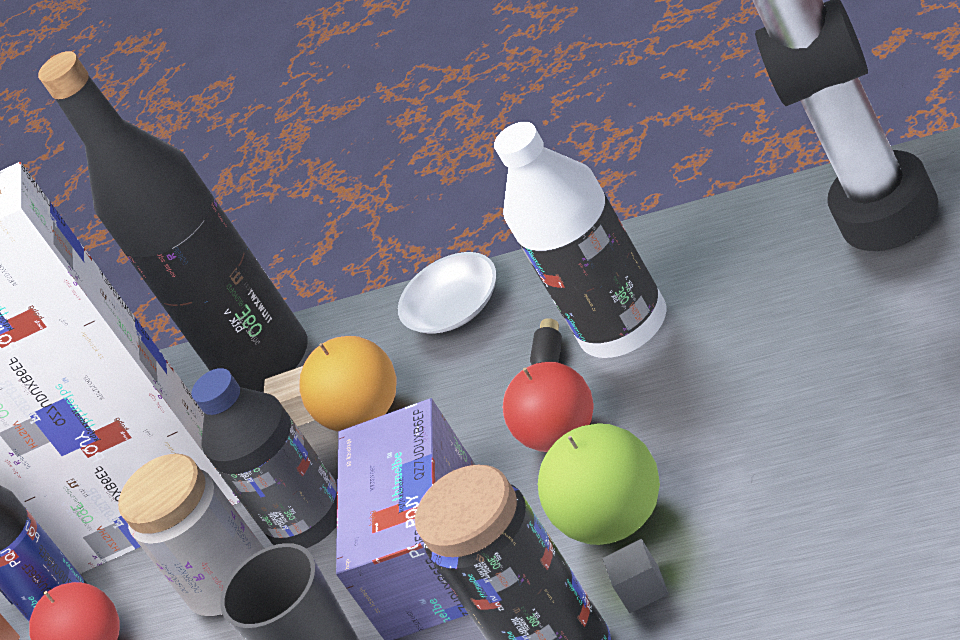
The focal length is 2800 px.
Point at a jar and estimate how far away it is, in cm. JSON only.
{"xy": [187, 528], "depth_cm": 186.3}
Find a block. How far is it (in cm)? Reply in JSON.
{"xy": [635, 576], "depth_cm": 173.5}
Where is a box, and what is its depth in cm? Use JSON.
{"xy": [78, 384], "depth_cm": 191.2}
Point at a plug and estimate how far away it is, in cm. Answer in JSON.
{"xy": [546, 342], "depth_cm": 194.3}
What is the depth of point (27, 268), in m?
1.85
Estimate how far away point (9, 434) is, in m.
1.93
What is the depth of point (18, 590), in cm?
194.9
